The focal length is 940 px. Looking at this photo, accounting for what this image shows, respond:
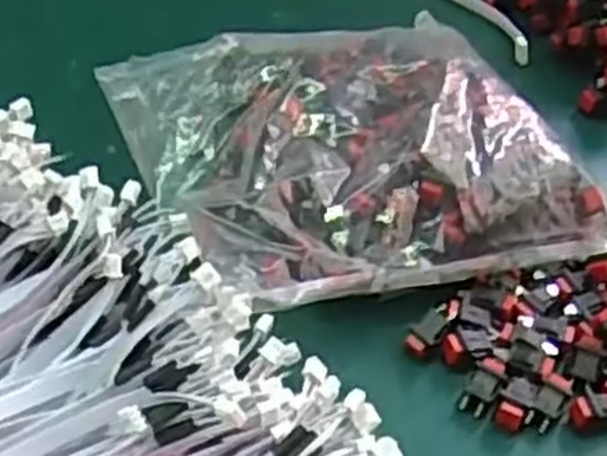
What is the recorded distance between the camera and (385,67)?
44.8 cm

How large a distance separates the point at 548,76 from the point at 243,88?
19.8 centimetres

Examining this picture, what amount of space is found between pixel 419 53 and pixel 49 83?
197 mm

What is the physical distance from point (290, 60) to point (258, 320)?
0.440ft

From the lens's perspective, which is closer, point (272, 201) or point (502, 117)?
point (272, 201)

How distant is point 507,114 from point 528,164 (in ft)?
0.099

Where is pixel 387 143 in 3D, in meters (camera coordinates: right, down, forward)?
(0.038, -0.038, 0.425)

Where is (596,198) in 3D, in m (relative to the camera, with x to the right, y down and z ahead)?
(0.135, -0.014, 0.431)

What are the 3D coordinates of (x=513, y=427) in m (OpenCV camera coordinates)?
(0.085, 0.081, 0.376)

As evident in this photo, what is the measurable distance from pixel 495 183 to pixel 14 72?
0.265 metres

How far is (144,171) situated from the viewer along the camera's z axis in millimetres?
450

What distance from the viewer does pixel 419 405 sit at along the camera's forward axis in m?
0.388

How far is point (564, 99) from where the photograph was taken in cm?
54.2

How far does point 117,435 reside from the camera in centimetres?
33.0

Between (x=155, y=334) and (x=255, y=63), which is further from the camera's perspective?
(x=255, y=63)

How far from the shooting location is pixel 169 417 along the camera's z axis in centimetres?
32.6

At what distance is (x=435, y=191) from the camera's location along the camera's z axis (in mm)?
409

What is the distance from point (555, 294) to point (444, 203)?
0.222 ft

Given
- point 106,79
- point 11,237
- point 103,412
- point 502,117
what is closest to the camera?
point 103,412

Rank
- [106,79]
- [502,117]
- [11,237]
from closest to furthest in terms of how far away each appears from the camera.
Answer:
[11,237] < [502,117] < [106,79]

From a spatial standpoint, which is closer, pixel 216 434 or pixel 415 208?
pixel 216 434

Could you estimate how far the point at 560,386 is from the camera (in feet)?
1.267

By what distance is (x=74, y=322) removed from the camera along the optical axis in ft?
1.204
